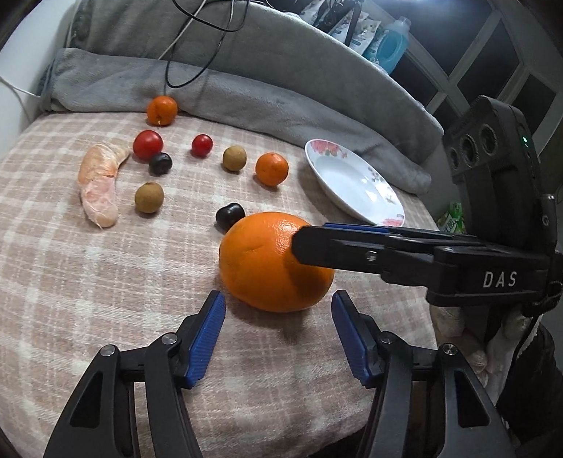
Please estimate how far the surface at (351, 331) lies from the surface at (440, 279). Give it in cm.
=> 4.2 cm
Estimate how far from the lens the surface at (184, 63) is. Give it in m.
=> 0.252 m
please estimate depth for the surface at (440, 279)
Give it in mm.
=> 57 mm
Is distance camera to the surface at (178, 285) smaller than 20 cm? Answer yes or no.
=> yes
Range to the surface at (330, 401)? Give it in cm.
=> 12.1 cm
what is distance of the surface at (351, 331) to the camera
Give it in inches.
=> 3.2 in
